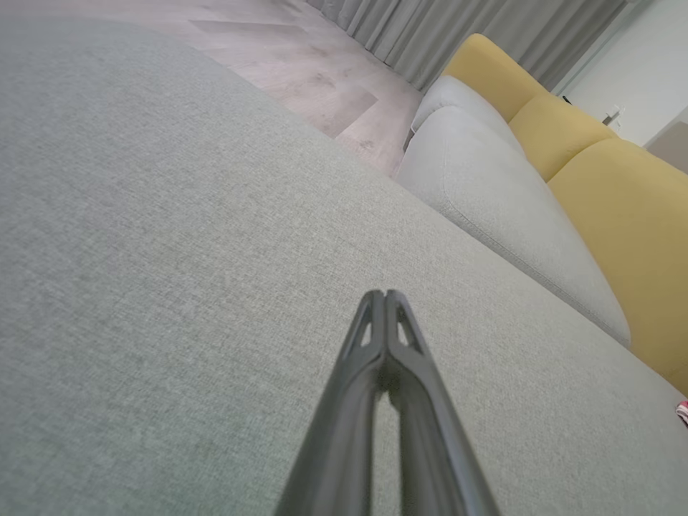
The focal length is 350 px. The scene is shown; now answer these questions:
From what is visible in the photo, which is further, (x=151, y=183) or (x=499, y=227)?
(x=499, y=227)

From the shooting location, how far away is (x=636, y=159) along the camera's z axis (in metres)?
1.089

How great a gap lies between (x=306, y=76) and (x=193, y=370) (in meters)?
1.821

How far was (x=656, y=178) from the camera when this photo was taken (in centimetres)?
93.5

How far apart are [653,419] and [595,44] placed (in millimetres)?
3552

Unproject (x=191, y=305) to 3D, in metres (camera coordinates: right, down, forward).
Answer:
(-0.069, 0.022, 0.166)

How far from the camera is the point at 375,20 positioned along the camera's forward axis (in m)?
3.117

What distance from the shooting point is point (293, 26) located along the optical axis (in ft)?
7.485

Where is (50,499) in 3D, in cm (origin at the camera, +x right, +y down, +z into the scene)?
(-8.8, 7.3, 10.6)

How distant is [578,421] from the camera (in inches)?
9.71

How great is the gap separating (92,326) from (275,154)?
0.195 metres

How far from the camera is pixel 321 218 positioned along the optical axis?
26.0 cm

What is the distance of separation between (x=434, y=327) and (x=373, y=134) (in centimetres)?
157.1

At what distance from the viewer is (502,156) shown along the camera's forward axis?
988 millimetres

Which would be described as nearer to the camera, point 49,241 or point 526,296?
point 49,241

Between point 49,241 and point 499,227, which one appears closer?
point 49,241

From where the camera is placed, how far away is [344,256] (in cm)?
24.2

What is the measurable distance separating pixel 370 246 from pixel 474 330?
0.103 meters

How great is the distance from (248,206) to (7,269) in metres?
0.118

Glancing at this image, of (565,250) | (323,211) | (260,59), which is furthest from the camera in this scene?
(260,59)

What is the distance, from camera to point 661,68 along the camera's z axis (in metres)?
1.689

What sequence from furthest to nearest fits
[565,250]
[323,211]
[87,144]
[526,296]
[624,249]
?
[624,249], [565,250], [526,296], [323,211], [87,144]

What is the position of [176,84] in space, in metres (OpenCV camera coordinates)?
(-0.136, -0.142, 0.303)
